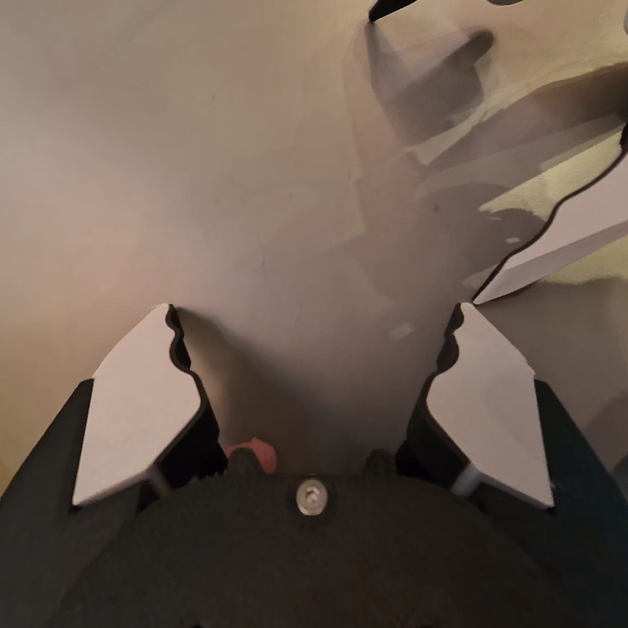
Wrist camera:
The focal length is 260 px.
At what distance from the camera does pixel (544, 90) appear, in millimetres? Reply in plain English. The distance from the camera to pixel (544, 90) is 141 millimetres.
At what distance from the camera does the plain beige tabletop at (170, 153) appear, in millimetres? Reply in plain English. The distance from the camera to the plain beige tabletop at (170, 153) is 141 millimetres.
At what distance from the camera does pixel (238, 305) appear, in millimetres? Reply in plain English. The distance from the camera to pixel (238, 305) is 135 millimetres.
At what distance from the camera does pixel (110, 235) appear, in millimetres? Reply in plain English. The distance from the camera to pixel (110, 235) is 138 millimetres.
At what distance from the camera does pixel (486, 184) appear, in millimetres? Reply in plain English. The distance from the camera to pixel (486, 184) is 139 millimetres.
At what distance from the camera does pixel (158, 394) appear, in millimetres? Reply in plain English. The distance from the camera to pixel (158, 394) is 73 millimetres.
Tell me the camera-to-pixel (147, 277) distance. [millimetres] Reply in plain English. The depth of pixel (147, 277) is 136 millimetres.
